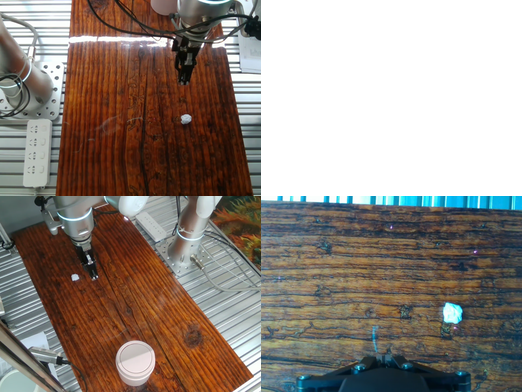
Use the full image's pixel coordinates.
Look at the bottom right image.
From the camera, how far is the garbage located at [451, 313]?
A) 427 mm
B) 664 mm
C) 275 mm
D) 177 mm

A) 427 mm

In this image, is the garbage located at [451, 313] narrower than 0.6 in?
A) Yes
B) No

B) No

